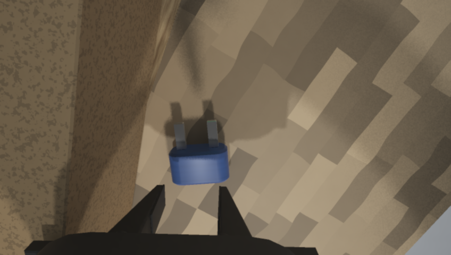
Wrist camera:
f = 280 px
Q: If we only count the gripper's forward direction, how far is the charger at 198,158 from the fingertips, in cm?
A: 3.3cm
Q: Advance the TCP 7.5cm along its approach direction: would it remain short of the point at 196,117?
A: no
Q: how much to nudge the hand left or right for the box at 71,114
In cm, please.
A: left 3.2cm
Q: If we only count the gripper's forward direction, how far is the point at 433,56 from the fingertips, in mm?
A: 56mm
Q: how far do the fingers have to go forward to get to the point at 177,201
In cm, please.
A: 5.2cm
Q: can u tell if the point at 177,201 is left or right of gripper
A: left
